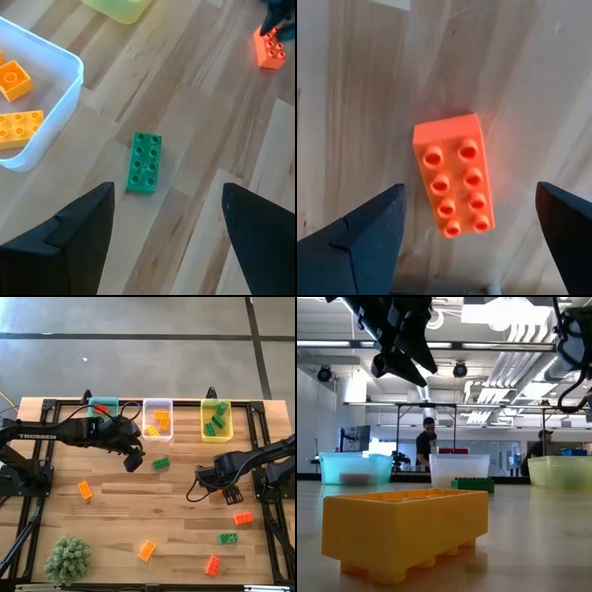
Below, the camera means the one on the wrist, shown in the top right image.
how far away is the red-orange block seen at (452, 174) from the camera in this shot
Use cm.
About 11.8 cm.
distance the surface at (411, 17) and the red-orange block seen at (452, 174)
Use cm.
That's roughly 6.9 cm.
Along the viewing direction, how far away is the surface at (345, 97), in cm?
I'd estimate 13.0 cm.
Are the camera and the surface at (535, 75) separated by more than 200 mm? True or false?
False
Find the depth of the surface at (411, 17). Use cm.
11.3 cm from the camera.
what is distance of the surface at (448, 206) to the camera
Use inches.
The depth is 4.8 in.
